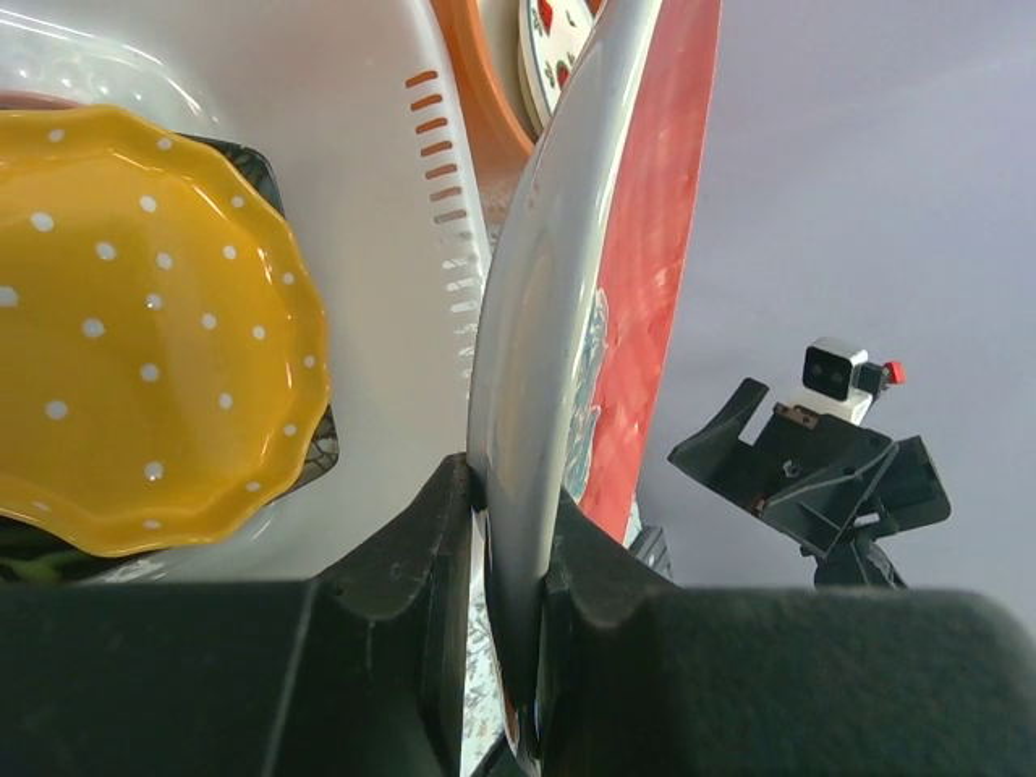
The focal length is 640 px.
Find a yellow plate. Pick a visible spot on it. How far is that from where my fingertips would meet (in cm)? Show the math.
Where the fingertips would meet: at (499, 471), depth ~ 14.9 cm
Yellow plate: at (164, 332), depth ~ 29.7 cm
Forward = object depth - fingertip depth = 29.7 - 14.9 = 14.8 cm
Right of the fingertips ~ -15.9 cm
Down from the fingertips ~ -4.7 cm
Total distance = sqrt(forward**2 + right**2 + down**2) = sqrt(14.8**2 + (-15.9)**2 + (-4.7)**2) = 22.2 cm
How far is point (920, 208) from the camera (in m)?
0.662
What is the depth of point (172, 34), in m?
0.335
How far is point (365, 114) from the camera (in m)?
0.336
